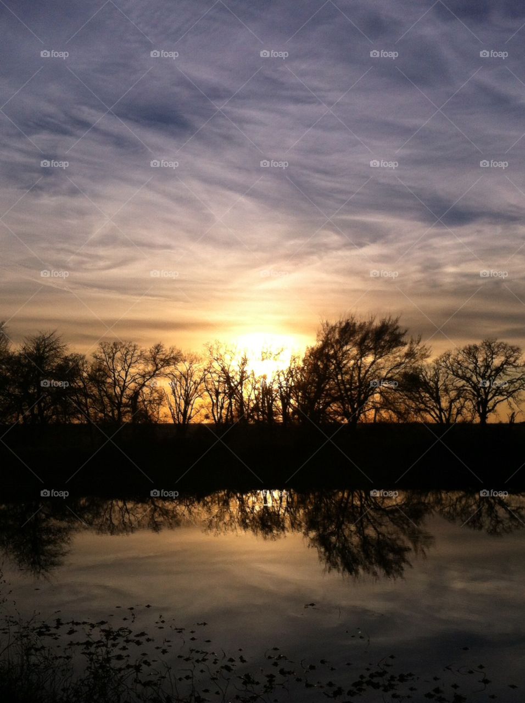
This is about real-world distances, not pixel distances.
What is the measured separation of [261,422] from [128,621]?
35.3 meters

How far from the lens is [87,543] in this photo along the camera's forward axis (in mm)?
19984

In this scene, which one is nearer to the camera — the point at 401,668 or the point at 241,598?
the point at 401,668

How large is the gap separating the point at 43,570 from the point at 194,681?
8.53m

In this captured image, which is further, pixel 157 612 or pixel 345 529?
pixel 345 529

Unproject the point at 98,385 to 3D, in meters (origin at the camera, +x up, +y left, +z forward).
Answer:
(-3.12, 15.15, 55.88)

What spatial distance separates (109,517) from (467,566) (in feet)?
49.9

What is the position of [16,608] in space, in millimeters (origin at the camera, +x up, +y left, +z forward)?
(-5428, 5196, 12781)

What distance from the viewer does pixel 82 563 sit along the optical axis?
17.2 metres

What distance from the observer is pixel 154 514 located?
1040 inches

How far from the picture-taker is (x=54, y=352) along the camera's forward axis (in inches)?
2089

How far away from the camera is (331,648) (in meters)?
10.5

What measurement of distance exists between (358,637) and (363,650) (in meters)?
0.62

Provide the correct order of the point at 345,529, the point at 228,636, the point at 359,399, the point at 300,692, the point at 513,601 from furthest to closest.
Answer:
the point at 359,399, the point at 345,529, the point at 513,601, the point at 228,636, the point at 300,692

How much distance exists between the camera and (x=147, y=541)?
66.7 feet

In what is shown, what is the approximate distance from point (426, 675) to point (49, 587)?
30.2 ft

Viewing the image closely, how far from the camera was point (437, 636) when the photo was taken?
11156mm

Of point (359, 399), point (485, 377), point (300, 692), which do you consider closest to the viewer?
point (300, 692)

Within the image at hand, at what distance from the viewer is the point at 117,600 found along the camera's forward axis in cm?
1352

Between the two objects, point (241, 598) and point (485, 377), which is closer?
point (241, 598)

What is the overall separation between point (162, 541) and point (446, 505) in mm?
14095

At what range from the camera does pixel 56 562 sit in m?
17.3

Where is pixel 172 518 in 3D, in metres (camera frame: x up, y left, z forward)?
(-6.99, 3.77, 25.25)
